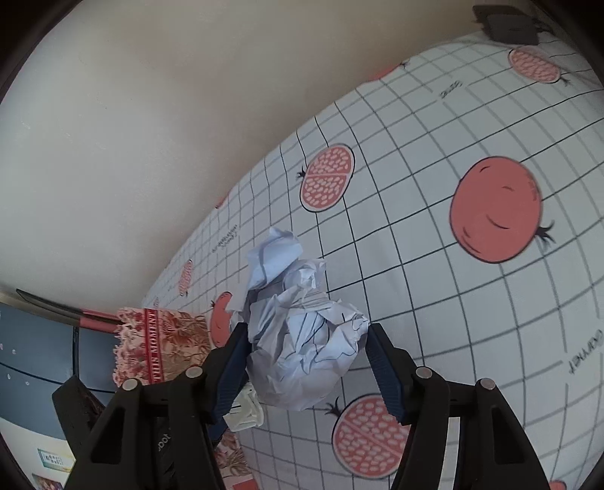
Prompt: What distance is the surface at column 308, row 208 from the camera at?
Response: 19.6 centimetres

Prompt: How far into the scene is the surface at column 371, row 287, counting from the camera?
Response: 14.2 centimetres

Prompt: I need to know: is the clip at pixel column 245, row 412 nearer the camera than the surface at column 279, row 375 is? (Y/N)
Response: N

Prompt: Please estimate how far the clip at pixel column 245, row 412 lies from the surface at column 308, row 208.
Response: 16.6 centimetres

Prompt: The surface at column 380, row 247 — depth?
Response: 14.4 centimetres

